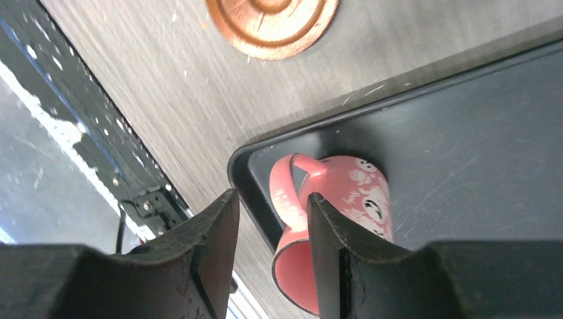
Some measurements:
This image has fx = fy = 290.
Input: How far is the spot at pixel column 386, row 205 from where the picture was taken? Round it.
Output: 0.24 m
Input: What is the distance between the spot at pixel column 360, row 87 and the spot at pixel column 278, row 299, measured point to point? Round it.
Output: 0.34 m
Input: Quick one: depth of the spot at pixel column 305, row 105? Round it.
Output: 0.27 m
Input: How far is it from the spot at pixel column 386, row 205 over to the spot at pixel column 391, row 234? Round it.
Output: 0.03 m
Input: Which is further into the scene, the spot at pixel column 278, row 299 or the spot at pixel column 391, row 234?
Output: The spot at pixel column 278, row 299
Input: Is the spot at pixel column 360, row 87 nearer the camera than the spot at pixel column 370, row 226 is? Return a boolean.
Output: False
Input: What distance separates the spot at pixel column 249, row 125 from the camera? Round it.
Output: 0.29 m
